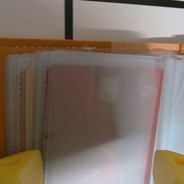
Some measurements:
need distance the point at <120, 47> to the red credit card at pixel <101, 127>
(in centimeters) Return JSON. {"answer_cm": 3.7}
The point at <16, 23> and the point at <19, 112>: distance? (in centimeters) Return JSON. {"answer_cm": 3.5}
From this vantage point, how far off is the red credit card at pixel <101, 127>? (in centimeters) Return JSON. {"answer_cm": 10.0}
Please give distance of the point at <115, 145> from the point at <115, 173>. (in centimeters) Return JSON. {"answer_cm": 1.5}
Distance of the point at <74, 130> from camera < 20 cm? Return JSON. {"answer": true}
